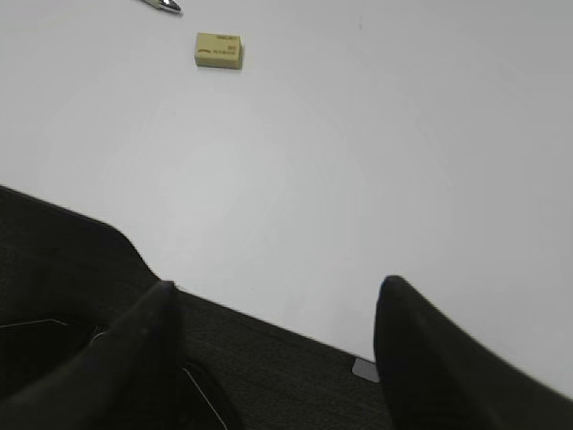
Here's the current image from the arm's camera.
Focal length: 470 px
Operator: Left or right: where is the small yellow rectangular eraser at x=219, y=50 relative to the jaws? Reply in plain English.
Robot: Horizontally, the small yellow rectangular eraser at x=219, y=50 is offset from the gripper to the left.
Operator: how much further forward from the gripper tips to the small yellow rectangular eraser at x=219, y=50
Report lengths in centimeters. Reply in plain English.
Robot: Along the tool axis, the small yellow rectangular eraser at x=219, y=50 sits beyond the tool tip by 26.0 cm.
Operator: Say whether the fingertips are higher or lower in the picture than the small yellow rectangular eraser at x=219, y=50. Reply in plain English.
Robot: In the picture, the fingertips appear lower than the small yellow rectangular eraser at x=219, y=50.
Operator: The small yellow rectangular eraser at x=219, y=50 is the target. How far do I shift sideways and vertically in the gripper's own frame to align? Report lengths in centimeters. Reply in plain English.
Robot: Aligning the claw with the small yellow rectangular eraser at x=219, y=50 in the gripper's frame takes 4.0 cm left and 3.9 cm up.
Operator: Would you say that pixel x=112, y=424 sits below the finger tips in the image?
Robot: Yes.
